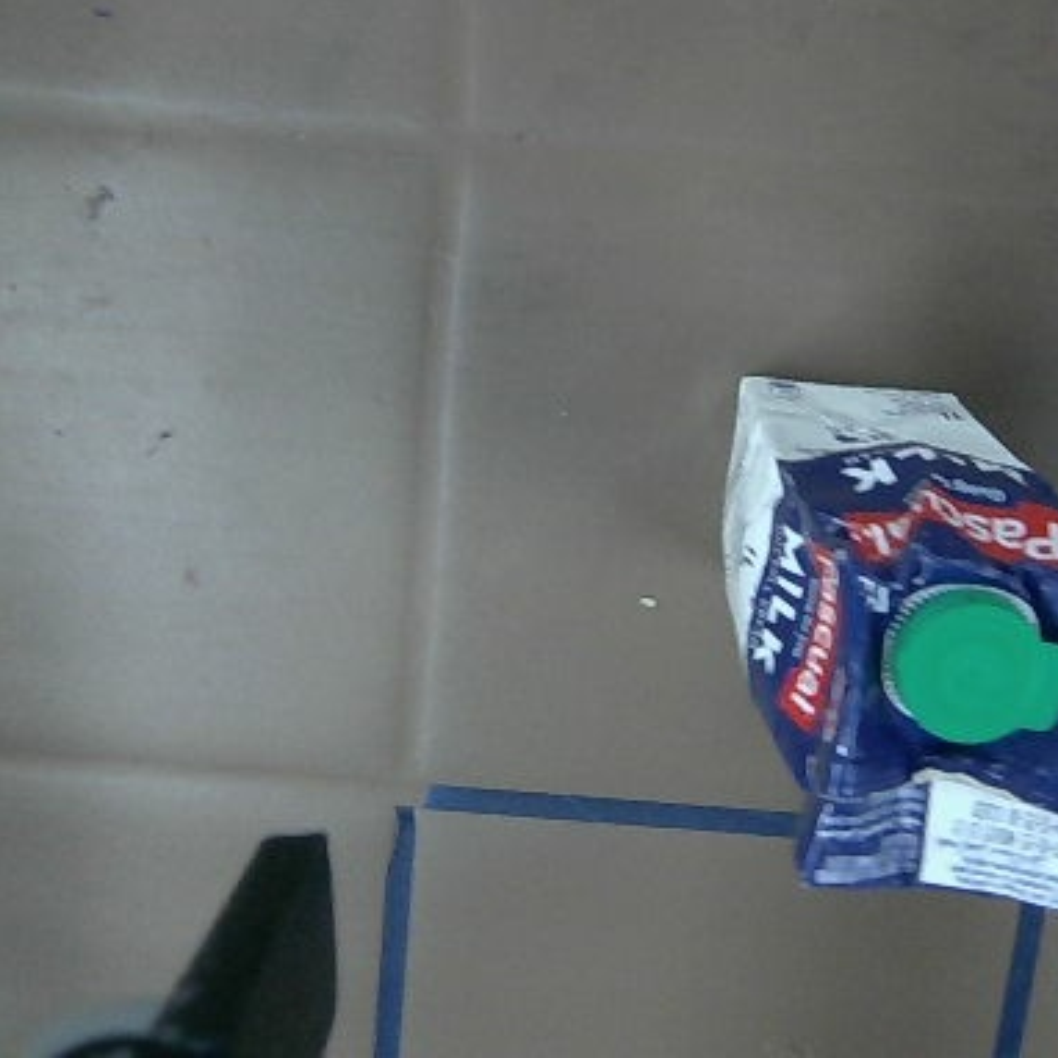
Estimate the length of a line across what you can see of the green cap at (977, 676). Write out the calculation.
Real span ≈ 3.2 cm
Endpoints: (977, 585), (977, 743)
Span in the image = 743 − 585 = 158 px
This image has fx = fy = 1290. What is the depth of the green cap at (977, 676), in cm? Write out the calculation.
Depth = focal length × real span ÷ span in the image = 1290 × 3.2 ÷ 158 = 26.1 cm
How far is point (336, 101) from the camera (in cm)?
42.2
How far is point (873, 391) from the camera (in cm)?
43.2
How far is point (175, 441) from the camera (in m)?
0.445
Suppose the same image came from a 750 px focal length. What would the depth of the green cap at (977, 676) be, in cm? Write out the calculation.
Depth = focal length × real span ÷ span in the image = 750 × 3.2 ÷ 158 = 15.2 cm
